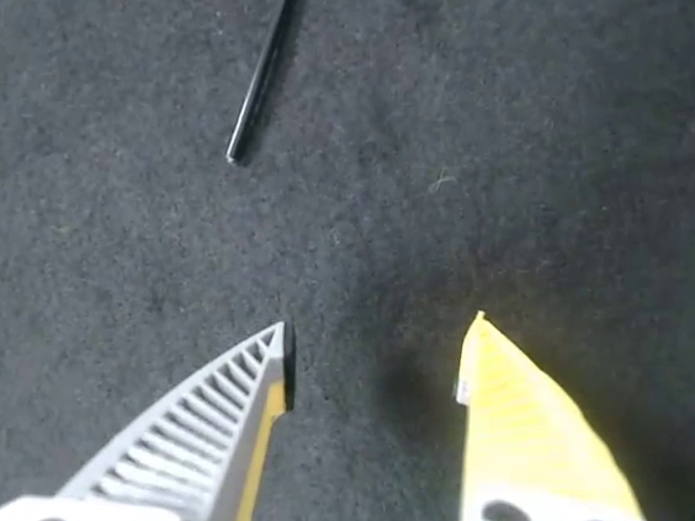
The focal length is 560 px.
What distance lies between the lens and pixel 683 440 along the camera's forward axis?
4.97 inches

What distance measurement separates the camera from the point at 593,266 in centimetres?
13.5

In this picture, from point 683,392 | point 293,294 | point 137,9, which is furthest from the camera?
point 137,9

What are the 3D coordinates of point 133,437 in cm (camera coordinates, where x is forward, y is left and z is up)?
(8.9, 3.4, -2.8)

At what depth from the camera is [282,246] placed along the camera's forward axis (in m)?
0.153

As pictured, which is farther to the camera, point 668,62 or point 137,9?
point 137,9

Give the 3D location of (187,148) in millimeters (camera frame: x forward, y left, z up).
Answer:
(163, 47, 33)

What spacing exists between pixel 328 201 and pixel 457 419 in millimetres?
64

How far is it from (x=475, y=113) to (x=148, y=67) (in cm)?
10.0

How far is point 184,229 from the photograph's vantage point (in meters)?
0.160

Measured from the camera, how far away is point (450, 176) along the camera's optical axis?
0.474 ft

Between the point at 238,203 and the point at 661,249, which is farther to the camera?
the point at 238,203

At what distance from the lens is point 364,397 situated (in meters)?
0.143

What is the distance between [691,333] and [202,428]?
0.350 feet

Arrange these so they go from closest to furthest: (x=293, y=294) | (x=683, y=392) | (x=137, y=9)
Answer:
(x=683, y=392) < (x=293, y=294) < (x=137, y=9)

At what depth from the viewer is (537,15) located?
145mm

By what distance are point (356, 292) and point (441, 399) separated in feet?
0.110

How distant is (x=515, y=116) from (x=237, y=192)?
77 millimetres

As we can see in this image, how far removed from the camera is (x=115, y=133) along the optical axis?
0.557 feet

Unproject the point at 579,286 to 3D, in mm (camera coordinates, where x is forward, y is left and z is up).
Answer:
(135, -54, -6)

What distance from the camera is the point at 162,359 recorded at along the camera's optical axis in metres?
0.157

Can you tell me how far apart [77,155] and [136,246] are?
38 mm

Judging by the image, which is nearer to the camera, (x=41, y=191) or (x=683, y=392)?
(x=683, y=392)
